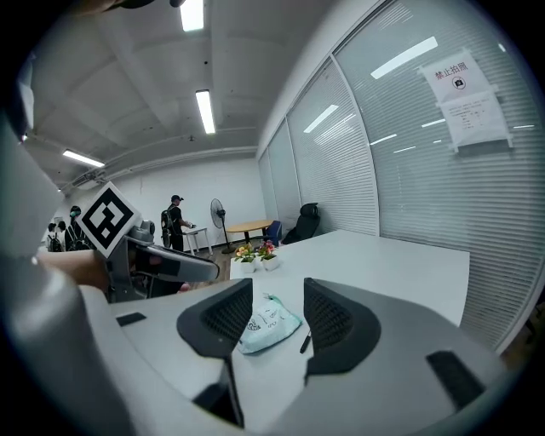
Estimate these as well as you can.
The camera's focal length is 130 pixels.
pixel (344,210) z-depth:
1.08 m.
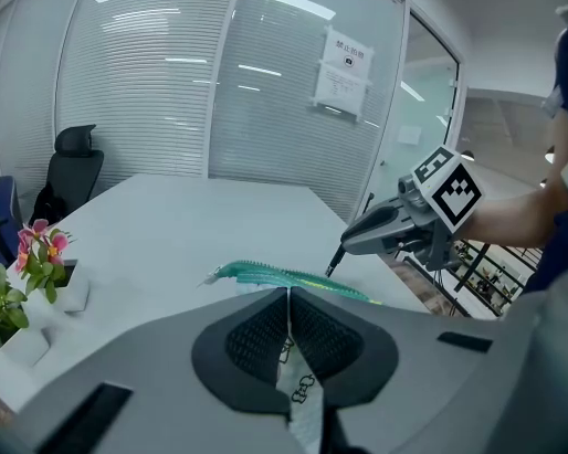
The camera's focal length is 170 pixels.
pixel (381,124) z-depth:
0.91 m.
